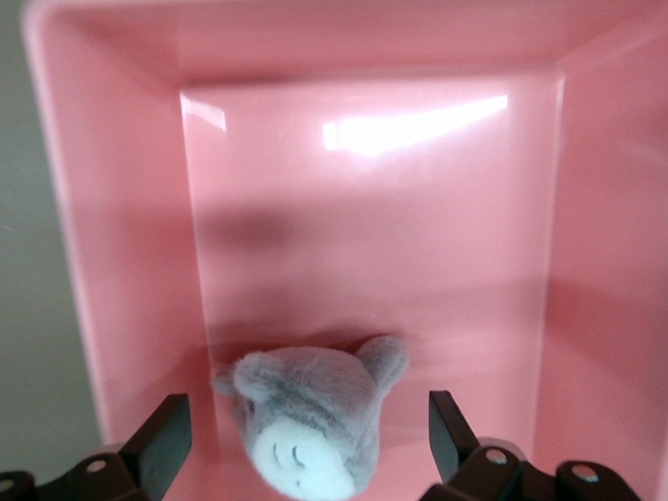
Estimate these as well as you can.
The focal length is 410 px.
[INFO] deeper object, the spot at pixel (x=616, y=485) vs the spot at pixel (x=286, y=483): The spot at pixel (x=286, y=483)
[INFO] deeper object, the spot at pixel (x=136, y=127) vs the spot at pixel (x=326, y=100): The spot at pixel (x=326, y=100)
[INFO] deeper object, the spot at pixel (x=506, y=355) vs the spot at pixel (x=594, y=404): The spot at pixel (x=506, y=355)
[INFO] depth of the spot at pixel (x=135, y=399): 20 cm
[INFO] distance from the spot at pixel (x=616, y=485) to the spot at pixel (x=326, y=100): 21 cm
